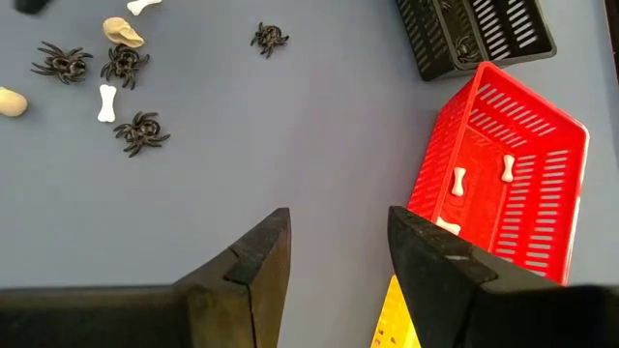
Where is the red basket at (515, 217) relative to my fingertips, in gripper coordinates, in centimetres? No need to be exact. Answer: Right: 17cm / down: 7cm / forward: 14cm.
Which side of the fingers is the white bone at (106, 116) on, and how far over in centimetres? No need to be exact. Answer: Left: 14cm.
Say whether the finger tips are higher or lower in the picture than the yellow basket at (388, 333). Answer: Higher.
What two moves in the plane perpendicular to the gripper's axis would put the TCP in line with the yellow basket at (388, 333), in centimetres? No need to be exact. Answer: Right: 4cm / down: 12cm.
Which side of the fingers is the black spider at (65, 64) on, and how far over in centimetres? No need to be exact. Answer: Left: 17cm.
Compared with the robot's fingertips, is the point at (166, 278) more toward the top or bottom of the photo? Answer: Bottom.
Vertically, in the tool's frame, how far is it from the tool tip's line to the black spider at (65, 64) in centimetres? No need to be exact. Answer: Up: 5cm.
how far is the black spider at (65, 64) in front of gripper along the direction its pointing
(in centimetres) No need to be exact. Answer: Approximately 12cm.
